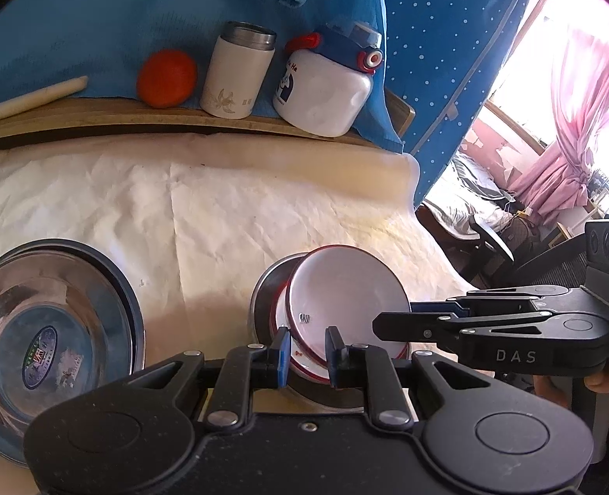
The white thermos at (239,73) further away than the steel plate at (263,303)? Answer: Yes.
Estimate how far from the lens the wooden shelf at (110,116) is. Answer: 24.4 cm.
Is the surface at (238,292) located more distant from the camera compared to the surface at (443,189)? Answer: No.
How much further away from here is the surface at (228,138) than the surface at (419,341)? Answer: 19.5 cm.
